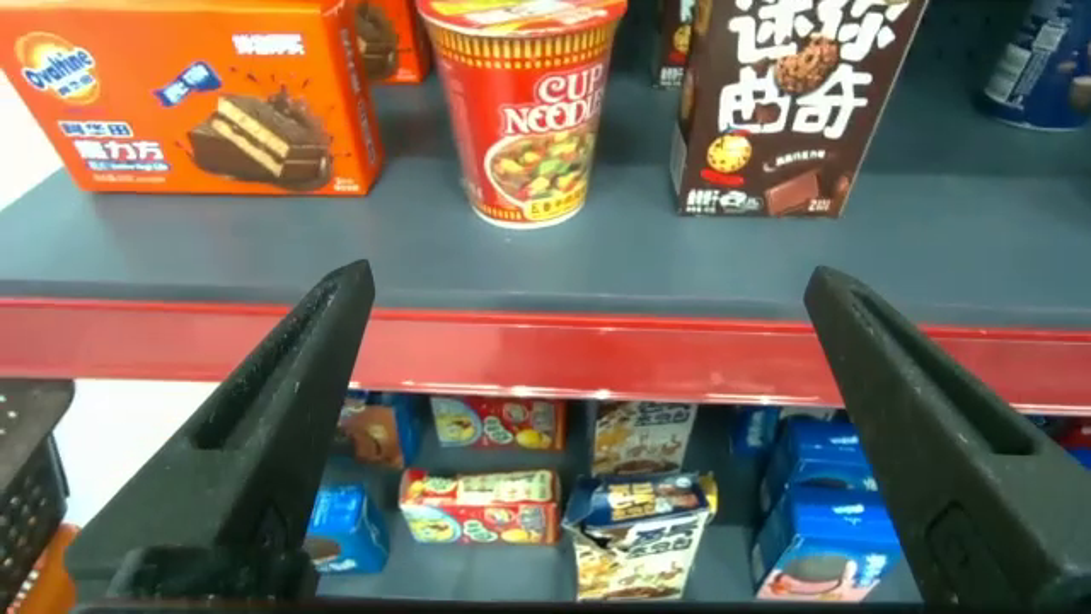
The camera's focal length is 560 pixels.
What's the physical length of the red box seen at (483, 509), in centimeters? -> 15.5
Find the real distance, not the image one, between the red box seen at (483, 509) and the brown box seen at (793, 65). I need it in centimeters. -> 46.0
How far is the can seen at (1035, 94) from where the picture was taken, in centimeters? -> 38.1
